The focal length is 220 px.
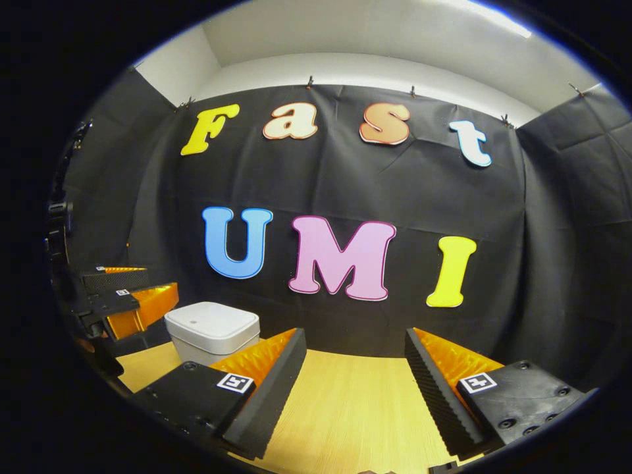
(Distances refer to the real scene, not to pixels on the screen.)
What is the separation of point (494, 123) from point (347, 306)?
4.592 ft

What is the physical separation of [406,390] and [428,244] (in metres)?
0.634

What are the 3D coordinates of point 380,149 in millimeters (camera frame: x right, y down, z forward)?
(248, -408, 765)

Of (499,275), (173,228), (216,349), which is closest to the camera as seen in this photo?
(216,349)

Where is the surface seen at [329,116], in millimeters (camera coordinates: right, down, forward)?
(35, -614, 803)

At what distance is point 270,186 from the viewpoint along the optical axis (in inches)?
31.65

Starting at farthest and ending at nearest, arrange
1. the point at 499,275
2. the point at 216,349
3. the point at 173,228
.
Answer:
the point at 173,228, the point at 499,275, the point at 216,349

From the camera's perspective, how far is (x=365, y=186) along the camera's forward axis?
0.751 meters

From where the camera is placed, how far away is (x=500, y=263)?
653 mm

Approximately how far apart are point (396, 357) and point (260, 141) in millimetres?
1245

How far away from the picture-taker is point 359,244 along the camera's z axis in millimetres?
740

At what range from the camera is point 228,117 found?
842mm

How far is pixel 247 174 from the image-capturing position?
2.681ft

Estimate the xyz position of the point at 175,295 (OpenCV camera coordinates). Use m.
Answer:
(-0.614, 0.266, 0.720)

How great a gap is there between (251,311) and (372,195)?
73.3 cm

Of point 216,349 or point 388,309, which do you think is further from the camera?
point 388,309

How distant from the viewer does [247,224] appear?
80.9 centimetres

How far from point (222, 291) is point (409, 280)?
31.11 inches

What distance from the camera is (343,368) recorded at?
68.5 centimetres

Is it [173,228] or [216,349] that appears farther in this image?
[173,228]

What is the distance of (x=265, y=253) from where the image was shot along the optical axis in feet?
2.649

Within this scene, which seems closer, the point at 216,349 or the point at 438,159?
the point at 216,349

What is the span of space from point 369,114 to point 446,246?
73.9 centimetres
